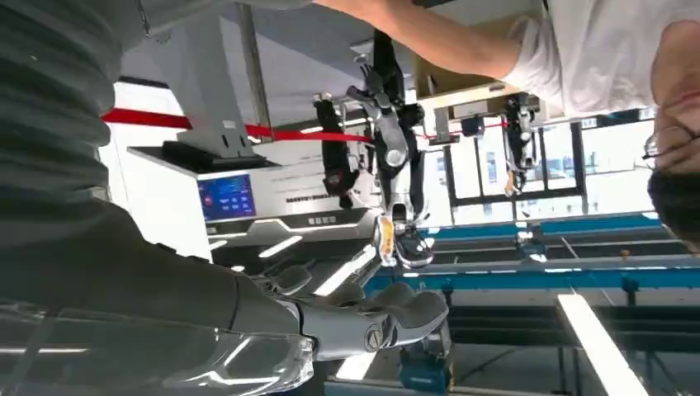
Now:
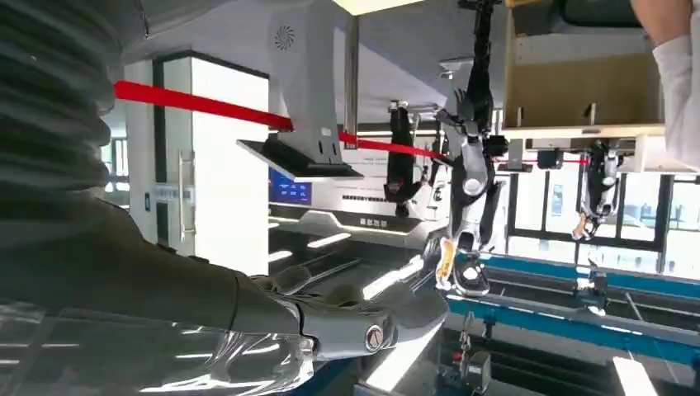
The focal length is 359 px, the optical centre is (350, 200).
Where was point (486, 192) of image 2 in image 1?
[409, 161]
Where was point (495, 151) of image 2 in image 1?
[412, 120]
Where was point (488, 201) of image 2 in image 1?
[413, 170]
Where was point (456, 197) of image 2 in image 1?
[382, 171]
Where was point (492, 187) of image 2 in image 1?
[415, 156]
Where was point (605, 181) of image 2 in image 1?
[522, 137]
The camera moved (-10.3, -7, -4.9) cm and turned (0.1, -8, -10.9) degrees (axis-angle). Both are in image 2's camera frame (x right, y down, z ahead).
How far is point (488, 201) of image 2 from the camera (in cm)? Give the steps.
Match in image 1: (413, 170)
Lens distortion: small
Without the rotation = (413, 170) rotated by (-0.1, 8, 10.9) degrees = (471, 187)
Parallax in x = 471 - 488 = -17 px
Pixels from centre = 471 - 350 = 121 px
Depth = (focal length * move right - pixels from centre * move ahead) / parallax = (359 * (-10.3) - 121 * (-4.9)) / (-17) = (-3697.7 - (-592.9)) / (-17) = -3104.8 / (-17) = 182.6 cm
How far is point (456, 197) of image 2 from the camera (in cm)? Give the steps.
Match in image 1: (382, 171)
Lens distortion: small
Without the rotation = (382, 171) rotated by (-0.1, 8, 10.9) degrees = (438, 183)
Parallax in x = 438 - 456 = -18 px
Pixels from centre = 438 - 350 = 88 px
Depth = (focal length * move right - pixels from centre * move ahead) / parallax = (359 * (-10.3) - 88 * (-4.9)) / (-18) = (-3697.7 - (-431.2)) / (-18) = -3266.5 / (-18) = 181.5 cm
